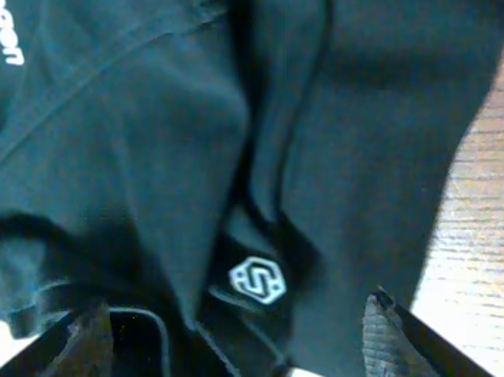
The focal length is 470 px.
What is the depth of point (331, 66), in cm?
16.4
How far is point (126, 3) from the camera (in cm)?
17.3
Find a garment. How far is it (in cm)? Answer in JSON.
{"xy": [189, 170], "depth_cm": 18.7}
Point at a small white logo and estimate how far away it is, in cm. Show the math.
Location: (256, 277)
Endpoints: (236, 267), (284, 291)
Span in pixels = sqrt((284 - 236)^2 + (291 - 267)^2) = 54 px
Real span ≈ 2.3 cm
Distance from the camera = focal length * real span / span in pixels = 470 * 2.3 / 54 = 20.0 cm
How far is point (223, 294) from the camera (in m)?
0.199
